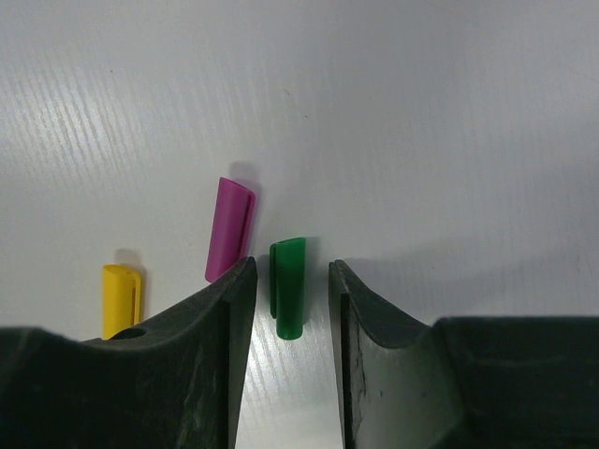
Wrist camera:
* **width of the green cap at pixel 287,253:** 1.3 centimeters
* **longest extent of the green cap at pixel 287,253:** 4.1 centimeters
* **sensor-to-yellow cap at pixel 122,281 distance:** 14.9 centimeters
* **the purple cap at pixel 236,200 / the yellow cap at pixel 122,281 distance:** 5.9 centimeters
